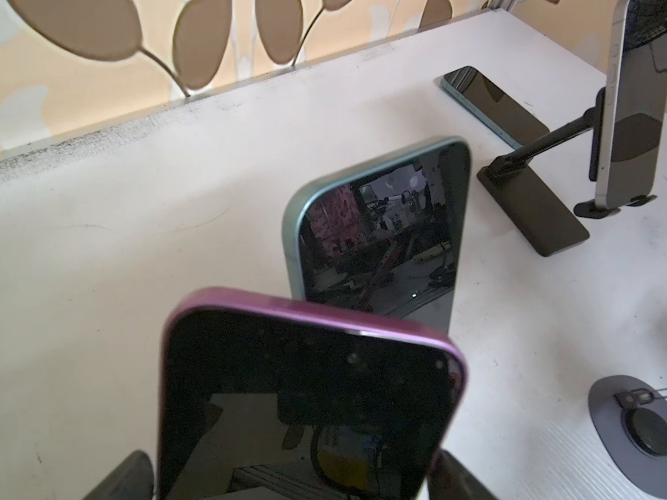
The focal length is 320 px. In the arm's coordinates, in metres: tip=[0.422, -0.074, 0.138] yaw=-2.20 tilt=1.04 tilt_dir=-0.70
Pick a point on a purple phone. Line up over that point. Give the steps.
Purple phone: pixel (306, 423)
Where the gripper would land: (293, 465)
Error right in the image ≈ 0.000 m
Error up in the image ≈ 0.007 m
Image right, in the arm's axes = (cos(yaw), sin(yaw)) = (cos(-2.20), sin(-2.20)) = (-0.589, -0.808)
Image up, in the arm's axes = (-sin(yaw), cos(yaw)) = (0.808, -0.589)
Move = error right · image right + error up · image up = 0.000 · (-0.589, -0.808) + 0.007 · (0.808, -0.589) = (0.006, -0.004) m
Goal = tip + move = (0.422, -0.074) + (0.006, -0.004) = (0.428, -0.078) m
Distance to move = √(0.006² + (-0.004)²) = 0.007 m
Lined up before the move (within 0.02 m)? 0.007 < 0.02, so yes
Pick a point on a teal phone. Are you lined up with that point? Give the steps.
Teal phone: pixel (380, 233)
Where the gripper would land: (293, 465)
Error right in the image ≈ 0.022 m
Error up in the image ≈ 0.055 m
Image right, in the arm's axes = (cos(yaw), sin(yaw)) = (cos(-2.20), sin(-2.20)) = (-0.589, -0.808)
Image up, in the arm's axes = (-sin(yaw), cos(yaw)) = (0.808, -0.589)
Move = error right · image right + error up · image up = 0.022 · (-0.589, -0.808) + 0.055 · (0.808, -0.589) = (0.031, -0.050) m
Goal = tip + move = (0.422, -0.074) + (0.031, -0.050) = (0.453, -0.124) m
Distance to move = √(0.031² + (-0.050)²) = 0.059 m
Lined up (within 0.02 m)? 0.059 ≥ 0.02, so no
